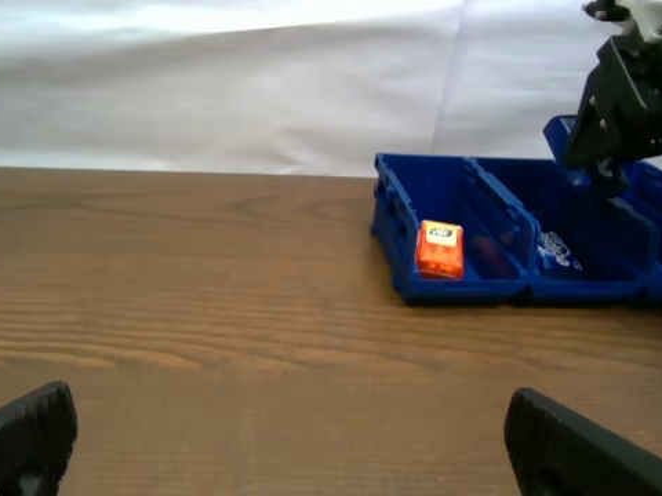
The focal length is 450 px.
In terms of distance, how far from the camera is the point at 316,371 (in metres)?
0.326

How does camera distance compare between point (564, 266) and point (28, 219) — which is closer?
point (564, 266)

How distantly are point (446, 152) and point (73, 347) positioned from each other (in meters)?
0.503

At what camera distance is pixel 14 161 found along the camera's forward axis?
1.866 ft

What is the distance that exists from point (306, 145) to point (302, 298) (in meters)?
0.271

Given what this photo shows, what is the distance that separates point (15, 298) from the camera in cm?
35.1

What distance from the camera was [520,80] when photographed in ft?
1.896

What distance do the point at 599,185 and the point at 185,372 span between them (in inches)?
15.04

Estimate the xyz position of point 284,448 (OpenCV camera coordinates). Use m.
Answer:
(-0.029, 0.123, 0.270)

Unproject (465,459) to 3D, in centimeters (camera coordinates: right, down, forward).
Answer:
(8.1, 12.9, 28.1)

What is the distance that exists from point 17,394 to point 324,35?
475 mm

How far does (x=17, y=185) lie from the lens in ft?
1.706

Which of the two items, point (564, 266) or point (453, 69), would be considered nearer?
point (564, 266)

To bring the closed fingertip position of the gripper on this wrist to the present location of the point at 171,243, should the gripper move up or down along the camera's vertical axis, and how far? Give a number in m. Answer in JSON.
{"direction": "up", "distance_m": 0.041}

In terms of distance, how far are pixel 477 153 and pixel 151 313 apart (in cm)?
47.3

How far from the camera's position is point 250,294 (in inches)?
15.43

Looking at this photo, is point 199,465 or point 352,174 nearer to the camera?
point 199,465

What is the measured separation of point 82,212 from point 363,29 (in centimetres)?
38.8

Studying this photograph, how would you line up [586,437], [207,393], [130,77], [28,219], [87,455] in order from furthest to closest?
1. [130,77]
2. [28,219]
3. [207,393]
4. [87,455]
5. [586,437]

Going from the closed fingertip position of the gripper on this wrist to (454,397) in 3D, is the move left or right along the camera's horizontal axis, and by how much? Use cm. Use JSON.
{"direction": "right", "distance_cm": 9.5}

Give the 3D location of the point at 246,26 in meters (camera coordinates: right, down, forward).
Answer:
(-0.100, -0.259, 0.514)

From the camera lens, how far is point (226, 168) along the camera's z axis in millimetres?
604

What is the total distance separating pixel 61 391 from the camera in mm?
89

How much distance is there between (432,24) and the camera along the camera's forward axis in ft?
1.738

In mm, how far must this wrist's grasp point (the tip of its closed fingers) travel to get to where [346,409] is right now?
218

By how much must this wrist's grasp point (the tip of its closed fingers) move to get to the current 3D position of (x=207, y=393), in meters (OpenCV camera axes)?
(-0.074, 0.063, 0.201)

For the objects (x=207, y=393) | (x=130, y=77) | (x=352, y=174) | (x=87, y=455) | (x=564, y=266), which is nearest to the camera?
(x=87, y=455)
